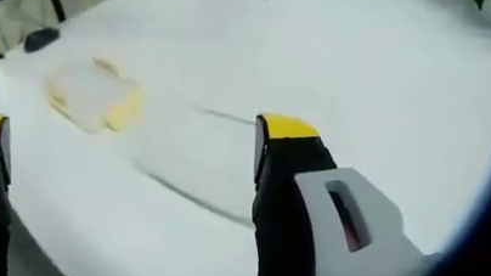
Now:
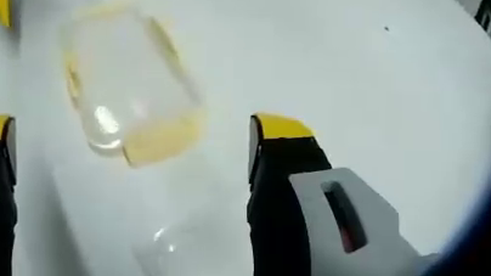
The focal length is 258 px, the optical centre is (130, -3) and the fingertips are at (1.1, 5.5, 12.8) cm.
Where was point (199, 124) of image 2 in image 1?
[144, 98]
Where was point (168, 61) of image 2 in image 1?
[115, 77]
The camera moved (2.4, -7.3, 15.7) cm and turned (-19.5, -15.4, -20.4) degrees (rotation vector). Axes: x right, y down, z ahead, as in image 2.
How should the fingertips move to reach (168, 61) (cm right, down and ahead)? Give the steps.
Same point in image 1: (115, 77)
Lens distortion: small
With the camera's turn undone = (115, 77) rotated by (19.5, 15.4, 20.4) degrees = (173, -9)
Disparity in y = -9 - 61 = -70 px
Pixels from centre = -9 - (-3) = -6 px
Depth = (focal length * move down - pixels from centre * move ahead) / disparity = (258 * (-7.3) - (-6) * 15.7) / (-70) = (-1883.4 - (-94.2)) / (-70) = -1789.2 / (-70) = 25.6 cm
Right of the camera ≈ 3.9 cm
Down from the camera ≈ 6.6 cm
Offset = (right, down, depth) - fingertips = (3.9, 6.6, 25.6) - (1.1, 5.5, 12.8) = (2.8, 1.1, 12.8) cm
Between the fingers? no
